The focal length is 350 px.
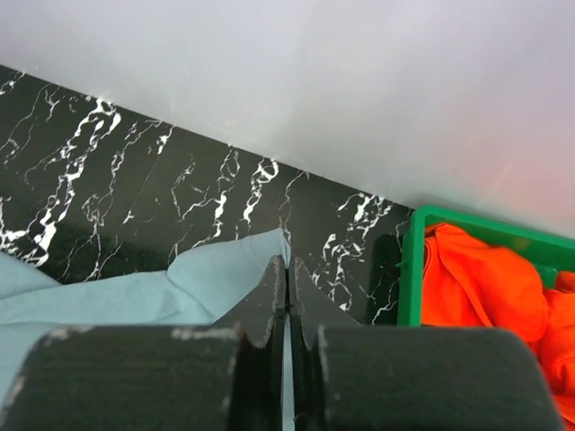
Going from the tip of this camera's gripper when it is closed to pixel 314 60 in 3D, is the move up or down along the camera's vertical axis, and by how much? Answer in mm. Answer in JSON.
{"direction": "up", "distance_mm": 150}

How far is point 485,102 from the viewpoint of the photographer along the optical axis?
276 mm

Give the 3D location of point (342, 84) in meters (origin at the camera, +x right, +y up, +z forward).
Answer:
(0.045, 0.116, 0.303)

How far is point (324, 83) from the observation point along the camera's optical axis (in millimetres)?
307

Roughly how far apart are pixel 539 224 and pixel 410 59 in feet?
0.908

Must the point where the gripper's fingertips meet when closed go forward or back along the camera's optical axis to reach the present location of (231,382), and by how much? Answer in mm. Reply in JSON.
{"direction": "back", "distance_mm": 117}

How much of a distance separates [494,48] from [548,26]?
3.0 centimetres

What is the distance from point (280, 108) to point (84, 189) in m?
0.241

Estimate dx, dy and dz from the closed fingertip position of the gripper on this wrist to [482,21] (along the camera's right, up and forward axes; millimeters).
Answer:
(123, 145, 71)

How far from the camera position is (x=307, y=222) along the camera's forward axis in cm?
43.0

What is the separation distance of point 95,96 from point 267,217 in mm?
264

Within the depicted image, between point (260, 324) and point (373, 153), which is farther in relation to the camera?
point (373, 153)

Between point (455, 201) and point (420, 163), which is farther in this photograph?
point (455, 201)

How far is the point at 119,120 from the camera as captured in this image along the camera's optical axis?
0.433 meters

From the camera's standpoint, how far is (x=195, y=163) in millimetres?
431

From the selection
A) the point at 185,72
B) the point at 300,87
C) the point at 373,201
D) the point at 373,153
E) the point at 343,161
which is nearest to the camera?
the point at 300,87

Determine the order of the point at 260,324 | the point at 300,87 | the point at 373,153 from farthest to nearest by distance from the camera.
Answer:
the point at 373,153 → the point at 300,87 → the point at 260,324

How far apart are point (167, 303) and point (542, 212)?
0.420m

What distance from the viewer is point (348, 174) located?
0.432 metres

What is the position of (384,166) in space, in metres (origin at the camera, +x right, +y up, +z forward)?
(0.105, 0.059, 0.394)

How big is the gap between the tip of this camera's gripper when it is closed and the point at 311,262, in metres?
0.267

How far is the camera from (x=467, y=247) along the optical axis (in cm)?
38.2

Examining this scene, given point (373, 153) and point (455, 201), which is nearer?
point (373, 153)

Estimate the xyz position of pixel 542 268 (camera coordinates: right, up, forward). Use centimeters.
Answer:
(32.7, -6.3, 45.3)

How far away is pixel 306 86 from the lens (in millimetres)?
318

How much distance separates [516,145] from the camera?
30.7 cm

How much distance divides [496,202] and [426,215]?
82 mm
